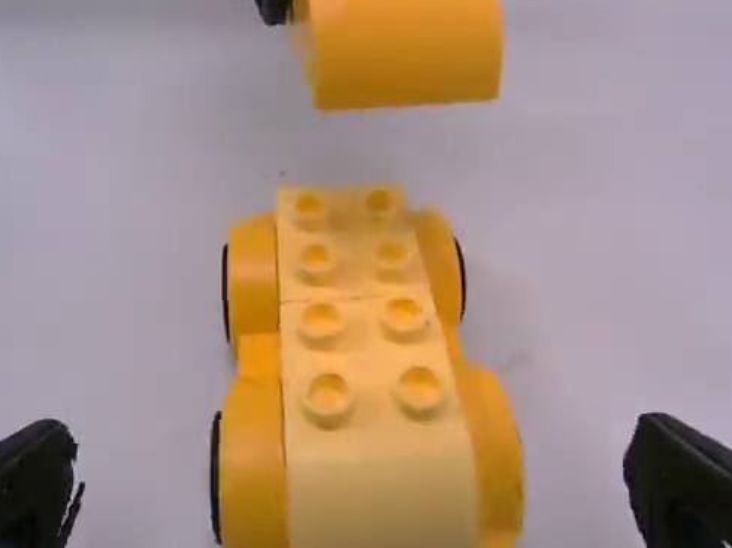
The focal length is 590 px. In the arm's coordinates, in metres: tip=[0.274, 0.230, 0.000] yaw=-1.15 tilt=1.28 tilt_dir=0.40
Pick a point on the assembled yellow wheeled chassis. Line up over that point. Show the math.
Assembled yellow wheeled chassis: pixel (371, 423)
Going straight down, the gripper lands at: (353, 454)
Error right in the picture ≈ 0.002 m
Error up in the picture ≈ 0.005 m
Picture right, in the arm's axes = (cos(yaw), sin(yaw)) = (cos(-1.15), sin(-1.15)) = (0.408, -0.913)
Picture up, in the arm's axes = (-sin(yaw), cos(yaw)) = (0.913, 0.408)
Move = error right * picture right + error up * picture up = 0.002 * (0.408, -0.913) + 0.005 * (0.913, 0.408) = (0.005, 0.000) m
Goal = tip + move = (0.274, 0.230) + (0.005, 0.000) = (0.279, 0.230) m
Distance to move = sqrt(0.005^2 + 0.000^2) = 0.005 m
Already lined up (within 0.02 m)? 0.005 < 0.02, so yes
